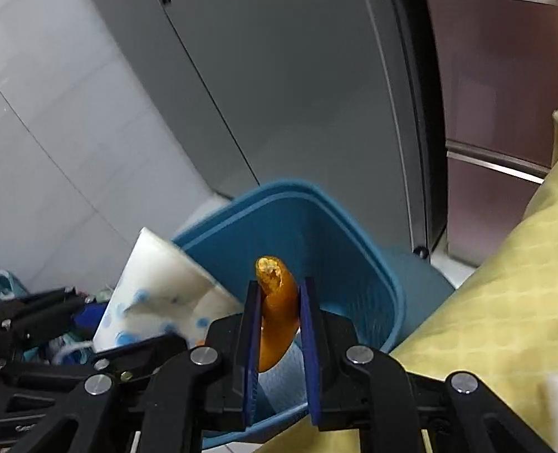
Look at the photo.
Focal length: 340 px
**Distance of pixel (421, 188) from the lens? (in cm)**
Close to 67.1 cm.

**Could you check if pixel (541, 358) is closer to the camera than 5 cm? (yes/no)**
no

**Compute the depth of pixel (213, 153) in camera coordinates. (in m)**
Close to 1.125 m.

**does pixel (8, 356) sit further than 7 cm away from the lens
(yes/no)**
yes

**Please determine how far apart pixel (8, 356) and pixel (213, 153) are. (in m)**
I get 1.039 m.

